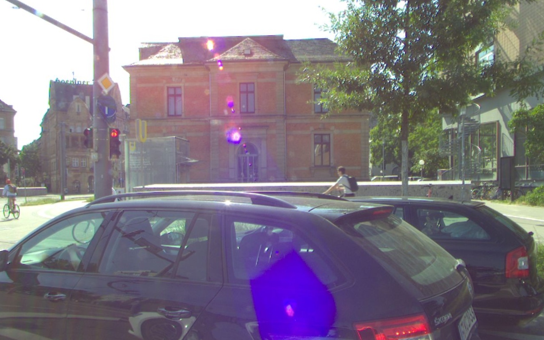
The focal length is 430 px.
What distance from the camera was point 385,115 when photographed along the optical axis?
7383 millimetres

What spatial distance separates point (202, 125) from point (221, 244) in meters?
33.2

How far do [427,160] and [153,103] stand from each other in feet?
84.9

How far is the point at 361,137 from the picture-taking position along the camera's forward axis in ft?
119

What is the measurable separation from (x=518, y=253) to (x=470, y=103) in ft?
15.4

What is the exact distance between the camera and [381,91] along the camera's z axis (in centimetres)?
712

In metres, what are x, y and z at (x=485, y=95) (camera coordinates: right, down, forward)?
(3.13, -1.05, 6.55)

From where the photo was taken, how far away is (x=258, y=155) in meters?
35.6

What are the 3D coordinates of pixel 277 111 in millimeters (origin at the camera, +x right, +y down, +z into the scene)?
(375, -4546, 35626)

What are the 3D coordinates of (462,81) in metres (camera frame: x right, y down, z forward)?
(2.83, -1.26, 6.65)

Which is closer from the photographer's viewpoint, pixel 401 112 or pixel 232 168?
pixel 401 112

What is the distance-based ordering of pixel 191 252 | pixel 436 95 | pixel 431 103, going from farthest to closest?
1. pixel 431 103
2. pixel 436 95
3. pixel 191 252

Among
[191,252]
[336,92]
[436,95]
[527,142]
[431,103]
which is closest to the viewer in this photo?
[191,252]

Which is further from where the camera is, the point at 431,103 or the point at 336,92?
the point at 336,92

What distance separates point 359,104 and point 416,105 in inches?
53.4

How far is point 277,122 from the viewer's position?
117ft

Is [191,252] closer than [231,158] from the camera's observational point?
Yes

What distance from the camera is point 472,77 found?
6.65 metres

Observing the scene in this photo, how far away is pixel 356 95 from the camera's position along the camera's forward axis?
24.3 feet

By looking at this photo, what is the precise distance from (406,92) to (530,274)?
399 centimetres

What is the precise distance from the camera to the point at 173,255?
4.15 m

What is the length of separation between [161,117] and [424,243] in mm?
35830

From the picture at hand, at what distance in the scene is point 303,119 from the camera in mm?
36326
